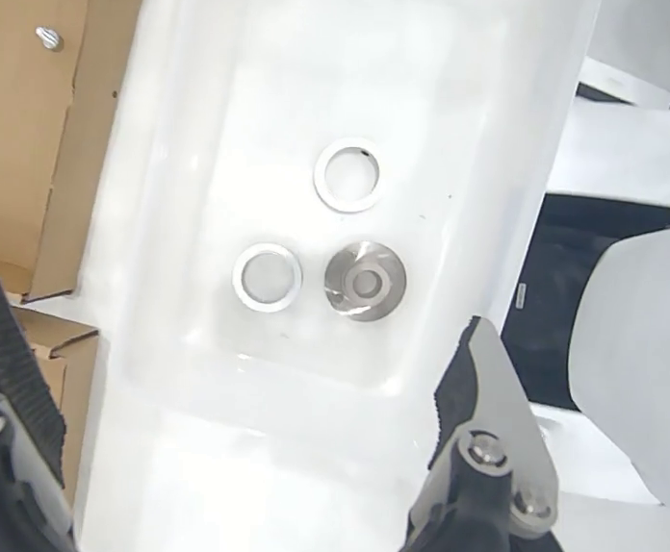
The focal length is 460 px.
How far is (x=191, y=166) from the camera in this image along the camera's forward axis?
32.8cm

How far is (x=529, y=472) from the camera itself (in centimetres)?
9.1

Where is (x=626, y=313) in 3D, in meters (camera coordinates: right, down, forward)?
(0.200, 0.027, 0.358)

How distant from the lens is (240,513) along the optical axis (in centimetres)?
34.7

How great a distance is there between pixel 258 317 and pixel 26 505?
0.27m

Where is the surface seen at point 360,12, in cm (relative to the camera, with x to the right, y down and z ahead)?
(1.7, -18.0, 32.8)

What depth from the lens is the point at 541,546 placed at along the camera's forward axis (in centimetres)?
8.4

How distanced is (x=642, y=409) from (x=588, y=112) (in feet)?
1.81

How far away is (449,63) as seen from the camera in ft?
1.09

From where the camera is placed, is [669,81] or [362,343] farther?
[669,81]

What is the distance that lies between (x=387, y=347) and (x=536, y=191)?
0.480 ft

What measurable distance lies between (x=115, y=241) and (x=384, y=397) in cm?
23.3

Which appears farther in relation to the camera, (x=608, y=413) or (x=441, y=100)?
(x=608, y=413)

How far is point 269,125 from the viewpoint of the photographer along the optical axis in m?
0.33

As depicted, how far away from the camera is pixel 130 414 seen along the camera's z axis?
0.34 meters

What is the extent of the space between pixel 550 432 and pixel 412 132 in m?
0.61

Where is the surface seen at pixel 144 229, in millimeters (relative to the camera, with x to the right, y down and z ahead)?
(-115, -29, 266)

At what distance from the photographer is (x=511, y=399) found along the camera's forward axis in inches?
4.15

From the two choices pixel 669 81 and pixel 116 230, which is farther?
pixel 669 81

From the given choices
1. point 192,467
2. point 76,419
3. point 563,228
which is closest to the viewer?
point 76,419

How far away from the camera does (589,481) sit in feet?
2.62

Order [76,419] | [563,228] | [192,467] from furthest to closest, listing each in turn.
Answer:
[563,228]
[192,467]
[76,419]

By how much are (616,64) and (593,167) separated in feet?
1.63
